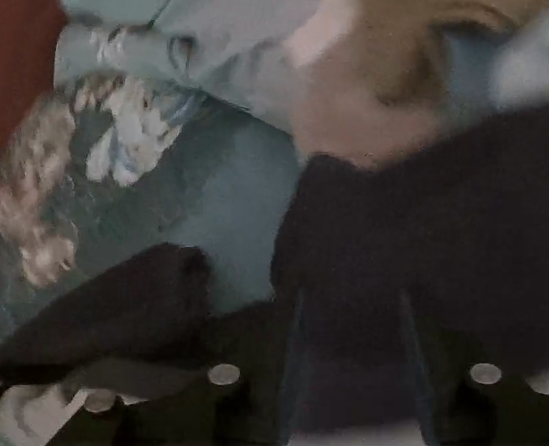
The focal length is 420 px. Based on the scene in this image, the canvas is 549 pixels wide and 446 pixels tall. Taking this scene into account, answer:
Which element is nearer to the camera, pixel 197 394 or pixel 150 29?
pixel 197 394

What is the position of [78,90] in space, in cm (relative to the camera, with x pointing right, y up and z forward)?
(-34.2, 21.2, 61.9)

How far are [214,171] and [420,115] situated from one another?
0.217 metres

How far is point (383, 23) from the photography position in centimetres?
26.1

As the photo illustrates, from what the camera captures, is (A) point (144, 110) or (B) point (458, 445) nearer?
(B) point (458, 445)

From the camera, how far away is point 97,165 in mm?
510

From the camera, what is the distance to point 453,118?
9.29 inches

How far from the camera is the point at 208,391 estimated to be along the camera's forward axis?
0.081 m

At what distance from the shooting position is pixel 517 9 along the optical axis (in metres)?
0.183

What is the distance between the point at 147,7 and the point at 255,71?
21.3 centimetres

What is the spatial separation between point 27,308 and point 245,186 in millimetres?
349

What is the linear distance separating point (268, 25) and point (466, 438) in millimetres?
343

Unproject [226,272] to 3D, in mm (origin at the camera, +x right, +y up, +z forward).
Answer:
(-41, -42, 346)

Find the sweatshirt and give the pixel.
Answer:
[486, 212]

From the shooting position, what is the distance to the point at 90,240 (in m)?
0.452

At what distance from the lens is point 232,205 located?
37.4 centimetres

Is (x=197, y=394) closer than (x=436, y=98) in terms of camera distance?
Yes

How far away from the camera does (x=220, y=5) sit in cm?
36.3
